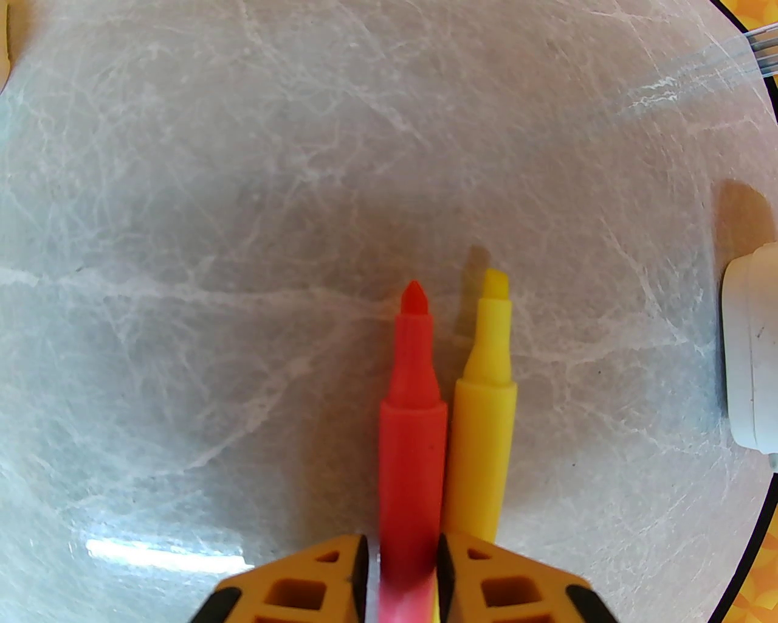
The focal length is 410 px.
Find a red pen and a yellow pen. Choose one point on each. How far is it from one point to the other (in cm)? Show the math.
Red pen: pixel (411, 426), depth: about 8.1 cm
Yellow pen: pixel (483, 426), depth: about 8.8 cm
Difference across the image: about 1.7 cm
Depth difference = 8.8 - 8.1 = 0.7 cm
Total distance = sqrt(difference across the image^2 + depth difference^2) = sqrt(1.7^2 + 0.7^2) = 1.8 cm
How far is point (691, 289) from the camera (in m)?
0.121
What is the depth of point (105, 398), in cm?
7.9
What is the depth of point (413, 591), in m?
0.083
